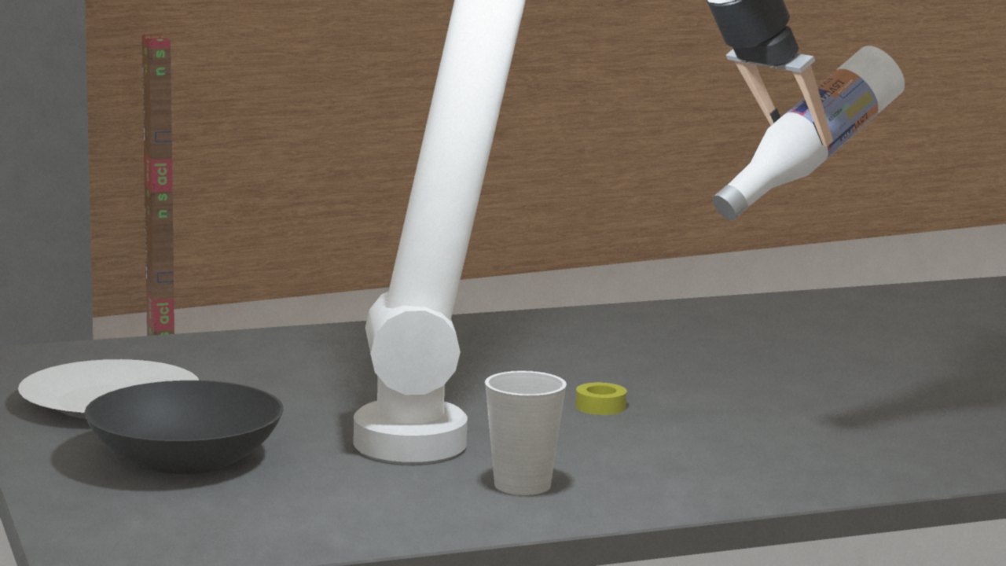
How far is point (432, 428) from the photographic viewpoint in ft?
6.652

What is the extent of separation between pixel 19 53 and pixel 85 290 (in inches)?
24.54

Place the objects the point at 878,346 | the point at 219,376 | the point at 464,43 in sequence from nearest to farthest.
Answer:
the point at 464,43
the point at 219,376
the point at 878,346

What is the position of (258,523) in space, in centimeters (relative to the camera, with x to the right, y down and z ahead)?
(-21.8, 21.4, 186.6)

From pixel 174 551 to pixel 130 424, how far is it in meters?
0.290

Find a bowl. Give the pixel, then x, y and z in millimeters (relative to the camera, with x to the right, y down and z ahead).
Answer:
[184,421], at (-318, 138, 2086)

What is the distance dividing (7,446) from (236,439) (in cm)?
26.0

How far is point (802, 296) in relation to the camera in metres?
2.692

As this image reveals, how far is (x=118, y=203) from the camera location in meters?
5.756

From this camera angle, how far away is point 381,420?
204.7 cm

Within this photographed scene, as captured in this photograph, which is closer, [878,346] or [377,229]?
[878,346]

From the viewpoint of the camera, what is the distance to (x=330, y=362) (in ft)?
7.716

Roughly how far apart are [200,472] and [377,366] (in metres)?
0.195

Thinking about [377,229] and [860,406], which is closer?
[860,406]

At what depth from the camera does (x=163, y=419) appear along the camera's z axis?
2.082m

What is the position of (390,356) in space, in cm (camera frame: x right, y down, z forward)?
(-10.8, 7.0, 200.4)

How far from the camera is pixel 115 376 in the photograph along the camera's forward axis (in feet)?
7.382

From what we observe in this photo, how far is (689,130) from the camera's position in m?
6.571
